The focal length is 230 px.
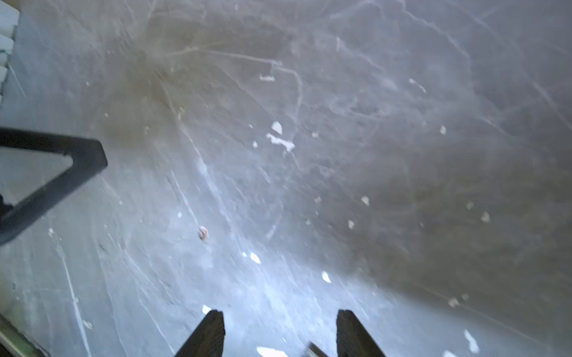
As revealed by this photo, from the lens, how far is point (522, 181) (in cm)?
13.5

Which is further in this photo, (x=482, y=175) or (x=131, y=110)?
(x=131, y=110)

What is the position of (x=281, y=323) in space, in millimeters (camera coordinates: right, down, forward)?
(-3, 99, 165)

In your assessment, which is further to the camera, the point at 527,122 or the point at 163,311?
the point at 163,311

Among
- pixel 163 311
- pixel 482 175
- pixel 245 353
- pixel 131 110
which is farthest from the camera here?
pixel 131 110

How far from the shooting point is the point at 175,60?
0.719ft

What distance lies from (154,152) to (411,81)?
0.217m

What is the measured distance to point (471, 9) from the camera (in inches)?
5.97

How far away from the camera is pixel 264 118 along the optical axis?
7.30 inches

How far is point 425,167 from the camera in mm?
149

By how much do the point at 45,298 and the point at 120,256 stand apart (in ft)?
0.427

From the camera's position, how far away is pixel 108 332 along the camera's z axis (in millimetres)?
214

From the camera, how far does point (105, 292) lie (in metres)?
0.220

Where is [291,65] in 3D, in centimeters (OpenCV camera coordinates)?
(0.4, -8.1, 18.3)

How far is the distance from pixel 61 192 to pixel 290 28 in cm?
18.3

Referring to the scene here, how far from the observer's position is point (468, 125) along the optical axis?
0.145 meters

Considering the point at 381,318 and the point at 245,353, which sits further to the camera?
the point at 245,353

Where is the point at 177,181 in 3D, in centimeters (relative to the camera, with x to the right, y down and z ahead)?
(-9.8, 0.3, 20.5)

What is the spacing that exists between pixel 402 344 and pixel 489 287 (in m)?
0.058

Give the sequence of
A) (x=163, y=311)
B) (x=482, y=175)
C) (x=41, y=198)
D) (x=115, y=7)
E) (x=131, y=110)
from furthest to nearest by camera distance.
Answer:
(x=115, y=7)
(x=131, y=110)
(x=163, y=311)
(x=482, y=175)
(x=41, y=198)

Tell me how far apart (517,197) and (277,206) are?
0.461ft

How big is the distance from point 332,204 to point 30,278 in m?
0.365

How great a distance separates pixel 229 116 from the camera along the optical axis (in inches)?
7.69
